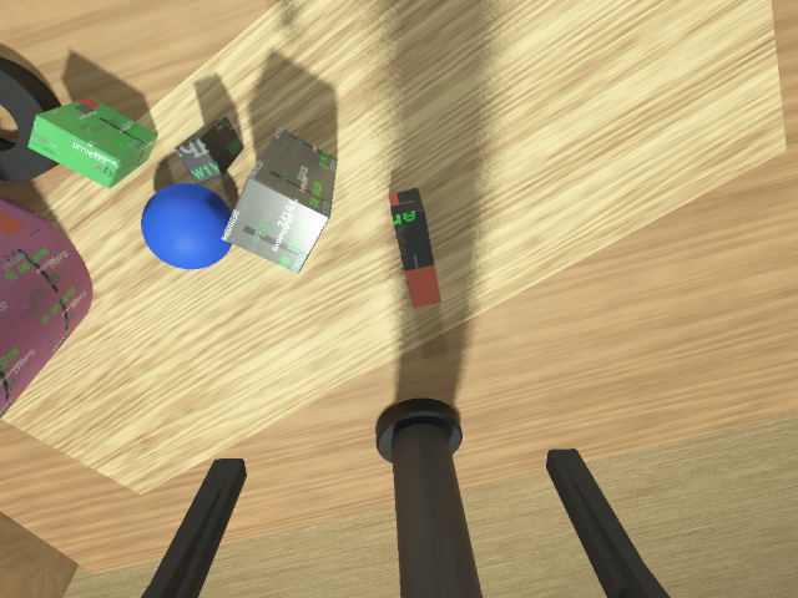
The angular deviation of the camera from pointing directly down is 34°.
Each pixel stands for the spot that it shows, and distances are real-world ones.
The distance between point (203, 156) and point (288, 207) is 6.8 cm.
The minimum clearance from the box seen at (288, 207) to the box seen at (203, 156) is 1.5 cm.
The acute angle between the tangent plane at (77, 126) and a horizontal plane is 90°.
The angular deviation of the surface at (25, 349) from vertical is 1°.
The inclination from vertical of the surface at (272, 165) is 0°.
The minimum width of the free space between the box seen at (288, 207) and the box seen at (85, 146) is 6.5 cm.
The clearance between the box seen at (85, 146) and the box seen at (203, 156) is 3.1 cm.
